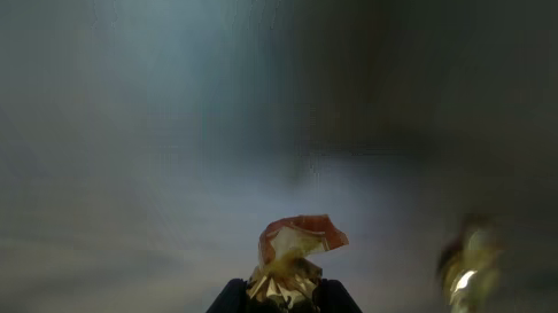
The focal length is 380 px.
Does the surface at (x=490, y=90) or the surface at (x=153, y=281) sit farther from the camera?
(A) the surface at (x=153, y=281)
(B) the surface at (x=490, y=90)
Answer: A
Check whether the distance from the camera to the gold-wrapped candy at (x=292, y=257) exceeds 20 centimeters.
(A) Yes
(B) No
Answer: B
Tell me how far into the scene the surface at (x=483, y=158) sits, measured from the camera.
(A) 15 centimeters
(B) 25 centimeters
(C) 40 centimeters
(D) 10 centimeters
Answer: A
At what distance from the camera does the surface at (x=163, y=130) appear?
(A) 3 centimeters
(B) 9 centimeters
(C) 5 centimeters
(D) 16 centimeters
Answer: D
